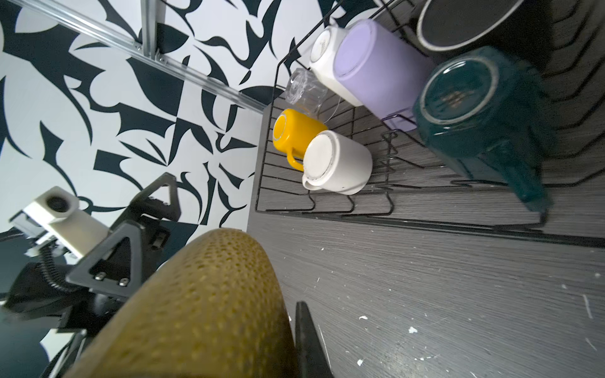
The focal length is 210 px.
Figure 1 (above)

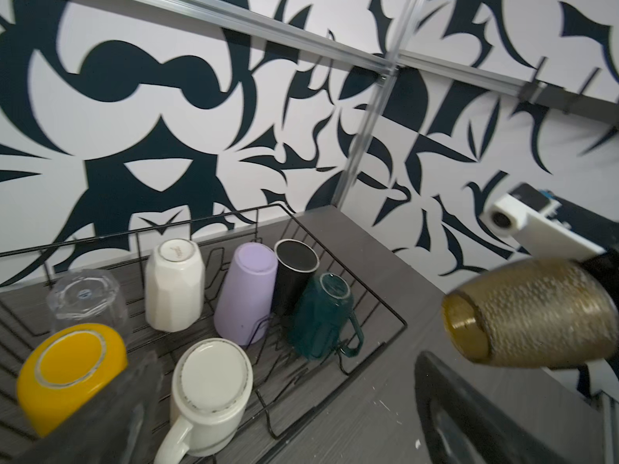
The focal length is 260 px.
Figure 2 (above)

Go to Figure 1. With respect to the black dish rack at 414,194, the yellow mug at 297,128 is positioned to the left in the frame.
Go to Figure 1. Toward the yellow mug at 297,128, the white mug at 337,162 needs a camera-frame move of 53 mm left, 68 mm up and 88 mm forward.
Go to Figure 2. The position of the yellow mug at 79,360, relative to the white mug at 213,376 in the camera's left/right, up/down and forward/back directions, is 109 mm left, 34 mm up and 37 mm back.
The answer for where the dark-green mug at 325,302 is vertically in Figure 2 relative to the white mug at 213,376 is up.
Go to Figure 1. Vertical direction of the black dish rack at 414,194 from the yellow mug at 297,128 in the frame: down
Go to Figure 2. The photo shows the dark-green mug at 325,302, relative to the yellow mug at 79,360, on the right.
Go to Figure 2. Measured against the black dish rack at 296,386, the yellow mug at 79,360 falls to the left in the image.
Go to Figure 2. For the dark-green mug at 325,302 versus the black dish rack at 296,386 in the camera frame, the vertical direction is up.
